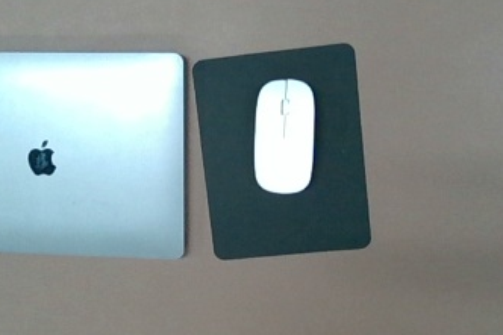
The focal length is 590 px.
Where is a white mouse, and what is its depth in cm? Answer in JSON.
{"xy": [284, 105], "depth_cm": 57.5}
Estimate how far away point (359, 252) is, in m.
0.609
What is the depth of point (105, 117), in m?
0.601
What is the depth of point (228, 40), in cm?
59.1
